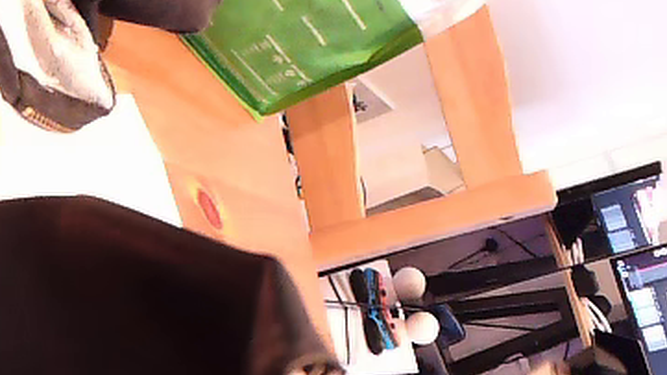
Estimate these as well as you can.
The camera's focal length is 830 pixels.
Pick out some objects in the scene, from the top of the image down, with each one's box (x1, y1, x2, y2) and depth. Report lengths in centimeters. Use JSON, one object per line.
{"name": "wooden chair", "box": [286, 7, 556, 270], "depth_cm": 69.8}
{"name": "computer monitor", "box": [552, 163, 661, 260], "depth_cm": 283.9}
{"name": "game controller", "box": [349, 268, 401, 355], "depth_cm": 192.4}

